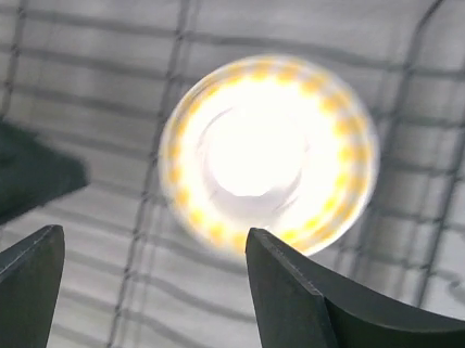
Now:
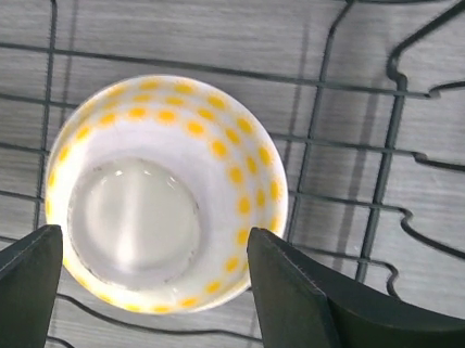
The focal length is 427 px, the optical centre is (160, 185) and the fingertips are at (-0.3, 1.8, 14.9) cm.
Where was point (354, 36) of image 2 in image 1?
[443, 28]
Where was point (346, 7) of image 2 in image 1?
[438, 0]
